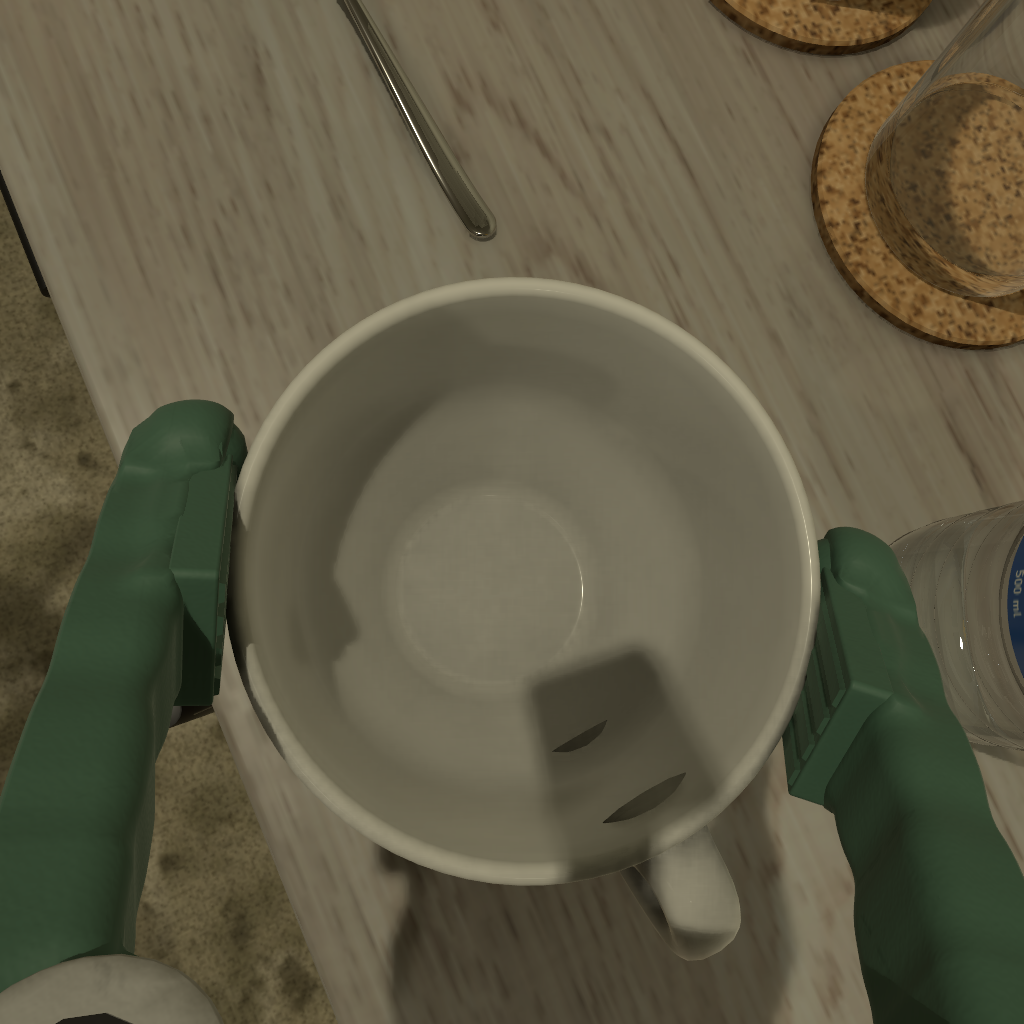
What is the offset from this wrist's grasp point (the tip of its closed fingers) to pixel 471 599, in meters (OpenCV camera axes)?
(-0.011, 0.013, 0.034)

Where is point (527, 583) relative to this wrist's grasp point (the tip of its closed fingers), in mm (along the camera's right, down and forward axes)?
(1, 10, 36)

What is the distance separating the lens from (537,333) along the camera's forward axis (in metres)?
0.14

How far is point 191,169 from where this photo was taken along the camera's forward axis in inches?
9.05

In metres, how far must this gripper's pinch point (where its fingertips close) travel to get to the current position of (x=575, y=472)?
0.04

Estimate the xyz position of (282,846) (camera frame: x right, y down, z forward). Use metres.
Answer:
(-0.058, 0.085, 0.204)

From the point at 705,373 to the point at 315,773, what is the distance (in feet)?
0.27

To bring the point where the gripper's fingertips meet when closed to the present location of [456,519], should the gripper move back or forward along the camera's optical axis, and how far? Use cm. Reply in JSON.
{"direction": "forward", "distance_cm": 3.6}

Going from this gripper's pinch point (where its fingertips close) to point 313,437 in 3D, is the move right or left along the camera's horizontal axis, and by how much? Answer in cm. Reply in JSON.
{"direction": "left", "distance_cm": 3.3}

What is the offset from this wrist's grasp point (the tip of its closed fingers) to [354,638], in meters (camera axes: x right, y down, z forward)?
(-0.032, 0.019, 0.018)

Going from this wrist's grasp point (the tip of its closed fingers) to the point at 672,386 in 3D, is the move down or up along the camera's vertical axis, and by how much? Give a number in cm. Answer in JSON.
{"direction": "up", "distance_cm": 2.6}

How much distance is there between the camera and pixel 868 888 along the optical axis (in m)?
0.09

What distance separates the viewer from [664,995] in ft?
0.69

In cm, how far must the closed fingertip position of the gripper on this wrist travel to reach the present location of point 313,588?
4.1

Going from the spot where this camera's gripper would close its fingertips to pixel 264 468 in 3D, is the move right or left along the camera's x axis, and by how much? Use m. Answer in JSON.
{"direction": "left", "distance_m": 0.037}

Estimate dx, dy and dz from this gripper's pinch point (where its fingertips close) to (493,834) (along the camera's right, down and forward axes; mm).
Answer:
(-5, 43, -16)

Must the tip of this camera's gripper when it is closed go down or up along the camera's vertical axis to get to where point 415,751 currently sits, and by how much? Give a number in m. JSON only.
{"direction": "down", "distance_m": 0.038}

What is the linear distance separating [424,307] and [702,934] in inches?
3.98

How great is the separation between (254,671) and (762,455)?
3.24 inches

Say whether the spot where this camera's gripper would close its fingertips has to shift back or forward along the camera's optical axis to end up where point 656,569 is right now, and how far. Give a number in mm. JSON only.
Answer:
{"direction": "forward", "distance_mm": 26}
